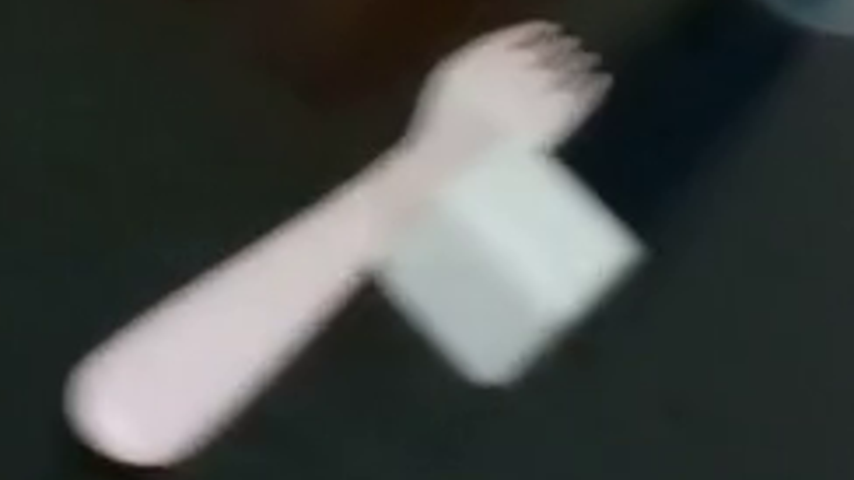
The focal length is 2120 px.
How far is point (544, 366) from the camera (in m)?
0.42
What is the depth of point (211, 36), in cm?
43.6
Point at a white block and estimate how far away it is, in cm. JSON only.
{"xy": [512, 250], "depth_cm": 39.9}
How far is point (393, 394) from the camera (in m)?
0.41
